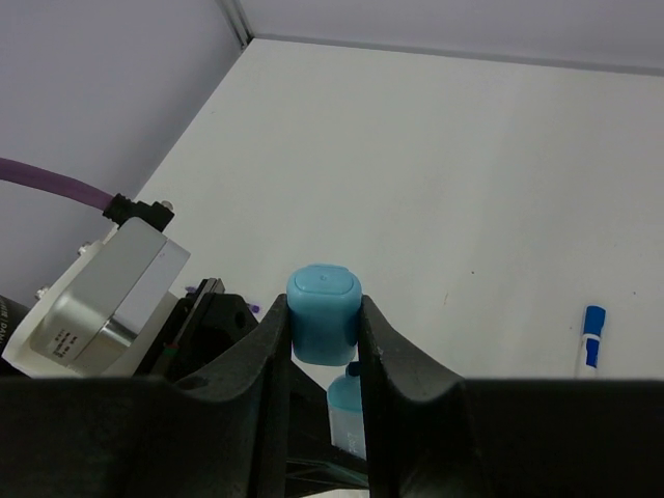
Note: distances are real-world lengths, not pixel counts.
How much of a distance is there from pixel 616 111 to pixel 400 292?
381 mm

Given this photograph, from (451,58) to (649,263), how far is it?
420mm

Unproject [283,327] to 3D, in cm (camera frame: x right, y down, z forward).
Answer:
(-1.3, 2.2, 11.4)

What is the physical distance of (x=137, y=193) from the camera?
29.27 inches

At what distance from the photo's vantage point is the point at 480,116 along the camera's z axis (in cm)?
58.1

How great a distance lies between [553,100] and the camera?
1.853 feet

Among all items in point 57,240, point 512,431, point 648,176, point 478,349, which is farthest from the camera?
point 57,240

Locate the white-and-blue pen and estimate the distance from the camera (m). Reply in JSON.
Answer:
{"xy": [591, 342], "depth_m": 0.396}

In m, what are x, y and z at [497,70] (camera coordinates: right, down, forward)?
(0.257, -0.276, 0.617)

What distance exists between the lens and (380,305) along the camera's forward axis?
1.577 feet

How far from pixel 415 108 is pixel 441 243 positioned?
0.786 ft

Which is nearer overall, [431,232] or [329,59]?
[431,232]

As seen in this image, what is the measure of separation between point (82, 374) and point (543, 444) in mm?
136

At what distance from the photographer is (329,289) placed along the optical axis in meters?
0.123

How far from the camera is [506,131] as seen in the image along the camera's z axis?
558 millimetres

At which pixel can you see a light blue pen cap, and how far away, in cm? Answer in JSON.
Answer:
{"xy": [324, 296], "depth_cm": 12.2}

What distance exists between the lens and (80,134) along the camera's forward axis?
0.622 m

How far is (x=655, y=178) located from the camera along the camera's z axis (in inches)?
18.66

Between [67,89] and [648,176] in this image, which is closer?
[648,176]
